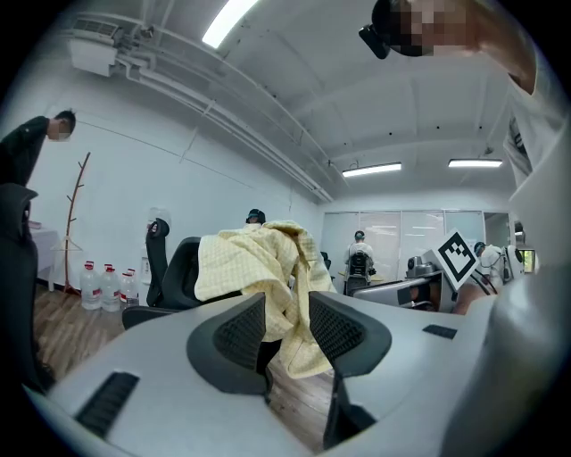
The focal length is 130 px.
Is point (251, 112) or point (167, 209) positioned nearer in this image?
point (167, 209)

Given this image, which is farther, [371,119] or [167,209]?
[371,119]

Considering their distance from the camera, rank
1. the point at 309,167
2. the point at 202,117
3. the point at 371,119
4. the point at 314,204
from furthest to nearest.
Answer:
1. the point at 314,204
2. the point at 309,167
3. the point at 371,119
4. the point at 202,117

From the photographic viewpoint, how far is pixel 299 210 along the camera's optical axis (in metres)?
3.53

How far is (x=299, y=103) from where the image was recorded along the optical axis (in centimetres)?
195.3

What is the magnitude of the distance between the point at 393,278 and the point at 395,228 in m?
1.14

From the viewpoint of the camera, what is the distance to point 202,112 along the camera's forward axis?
132.3cm

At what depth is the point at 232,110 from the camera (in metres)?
1.86

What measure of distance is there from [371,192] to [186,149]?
407.4 cm

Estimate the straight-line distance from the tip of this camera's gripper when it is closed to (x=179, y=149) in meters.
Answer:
2.33

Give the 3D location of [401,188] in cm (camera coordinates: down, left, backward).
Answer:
(-95.5, -287.2, -269.6)

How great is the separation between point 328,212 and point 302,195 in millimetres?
970

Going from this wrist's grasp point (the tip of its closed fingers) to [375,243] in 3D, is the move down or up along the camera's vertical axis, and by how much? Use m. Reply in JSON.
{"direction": "down", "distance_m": 0.343}

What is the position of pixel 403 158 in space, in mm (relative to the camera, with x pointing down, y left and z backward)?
(-1636, -2809, -2397)

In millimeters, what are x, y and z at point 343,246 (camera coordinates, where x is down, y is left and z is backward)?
(529, -1533, -3427)

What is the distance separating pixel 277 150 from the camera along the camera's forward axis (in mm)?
2129

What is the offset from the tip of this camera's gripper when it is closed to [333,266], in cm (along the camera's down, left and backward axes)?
(101.8, -128.4, -336.5)

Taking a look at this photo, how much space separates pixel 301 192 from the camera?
3603 millimetres

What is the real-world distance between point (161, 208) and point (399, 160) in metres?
4.70

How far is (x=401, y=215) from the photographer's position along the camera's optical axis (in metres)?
2.62

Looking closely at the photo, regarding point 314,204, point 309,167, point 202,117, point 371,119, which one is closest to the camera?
point 202,117

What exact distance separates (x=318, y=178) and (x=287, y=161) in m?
1.80

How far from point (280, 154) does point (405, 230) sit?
317.7cm

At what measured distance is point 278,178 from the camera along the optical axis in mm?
2999

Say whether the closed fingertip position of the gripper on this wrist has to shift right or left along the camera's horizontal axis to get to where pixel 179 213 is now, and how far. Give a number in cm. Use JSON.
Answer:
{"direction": "left", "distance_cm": 145.9}

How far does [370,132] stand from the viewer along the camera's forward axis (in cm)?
222.1
